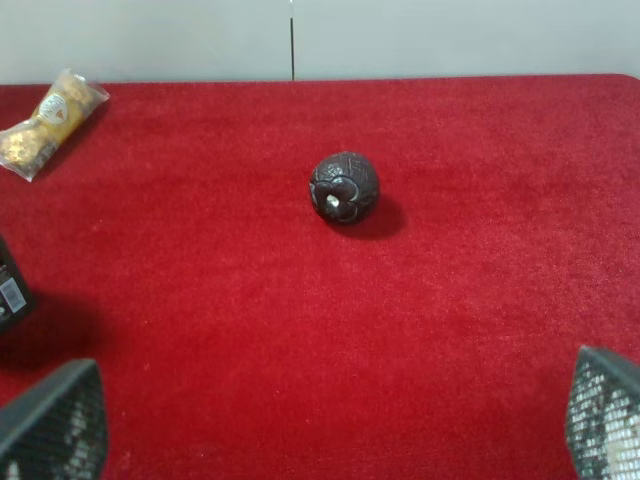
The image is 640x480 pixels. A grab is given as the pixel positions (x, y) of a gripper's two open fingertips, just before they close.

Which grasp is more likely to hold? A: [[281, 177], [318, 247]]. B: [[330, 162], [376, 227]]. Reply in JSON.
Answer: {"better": "B", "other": "misses"}

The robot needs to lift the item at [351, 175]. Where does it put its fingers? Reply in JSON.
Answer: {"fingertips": [[296, 192], [391, 198]]}

